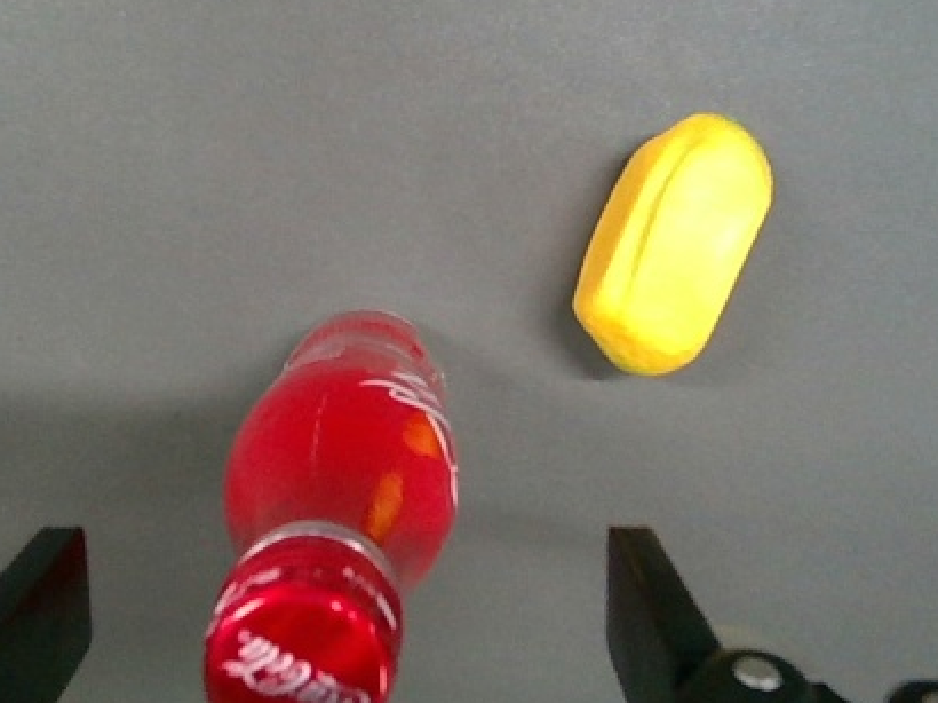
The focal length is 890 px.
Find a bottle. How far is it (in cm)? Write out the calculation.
Location: (344, 470)
Edge pixels: (224, 501), (428, 569)
Size in pixels = √((428 − 224)² + (569 − 501)²) = 215 px
Actual size ≈ 4.1 cm
Distance = focal length × actual size ÷ size in pixels = 890 × 4.1 ÷ 215 = 17.0 cm
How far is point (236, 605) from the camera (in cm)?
11.7
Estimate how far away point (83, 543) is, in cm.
13.9
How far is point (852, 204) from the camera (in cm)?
30.2
